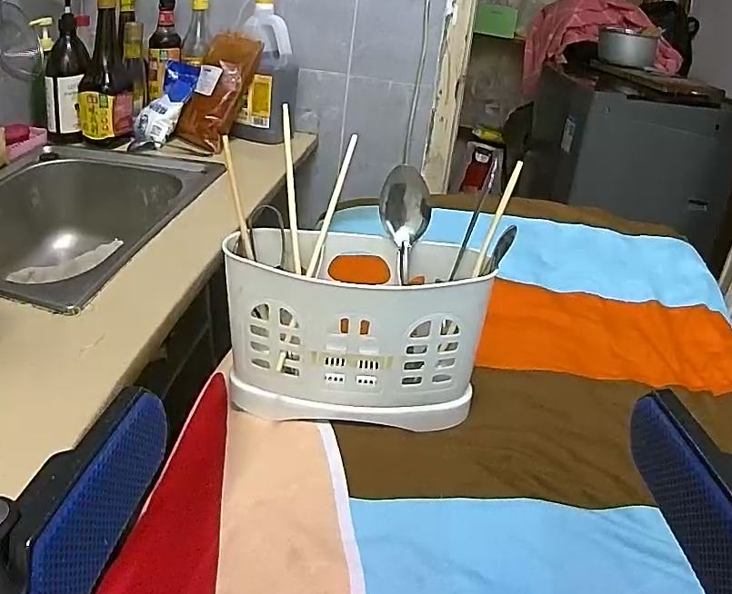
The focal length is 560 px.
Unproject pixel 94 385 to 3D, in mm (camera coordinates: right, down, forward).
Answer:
(-215, 74, 403)

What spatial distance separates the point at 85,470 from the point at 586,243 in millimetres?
693

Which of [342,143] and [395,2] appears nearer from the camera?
[395,2]

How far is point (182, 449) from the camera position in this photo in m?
0.377

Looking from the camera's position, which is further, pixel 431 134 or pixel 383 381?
pixel 431 134

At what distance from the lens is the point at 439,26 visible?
34.86 inches

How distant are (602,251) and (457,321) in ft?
1.291

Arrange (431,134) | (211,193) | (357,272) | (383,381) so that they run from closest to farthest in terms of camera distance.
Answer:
(383,381) < (357,272) < (211,193) < (431,134)

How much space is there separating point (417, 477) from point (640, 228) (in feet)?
1.845

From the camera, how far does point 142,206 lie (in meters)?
0.830

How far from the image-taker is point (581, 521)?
33.1 centimetres

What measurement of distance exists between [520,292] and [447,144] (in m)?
0.501

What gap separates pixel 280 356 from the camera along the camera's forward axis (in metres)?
0.385

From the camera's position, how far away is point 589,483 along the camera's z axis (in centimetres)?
36.2

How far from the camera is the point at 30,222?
30.96 inches

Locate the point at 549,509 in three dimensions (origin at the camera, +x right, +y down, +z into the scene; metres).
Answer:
(0.119, 0.144, 0.341)

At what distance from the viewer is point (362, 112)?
982 millimetres

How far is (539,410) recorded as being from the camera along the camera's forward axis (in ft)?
1.437

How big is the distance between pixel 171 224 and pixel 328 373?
361mm

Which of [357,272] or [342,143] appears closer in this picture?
[357,272]

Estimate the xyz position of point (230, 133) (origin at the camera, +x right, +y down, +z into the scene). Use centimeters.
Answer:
(-24.3, -28.4, 94.3)

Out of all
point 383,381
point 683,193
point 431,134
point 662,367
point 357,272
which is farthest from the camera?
point 683,193

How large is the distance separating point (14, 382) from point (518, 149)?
1.801m
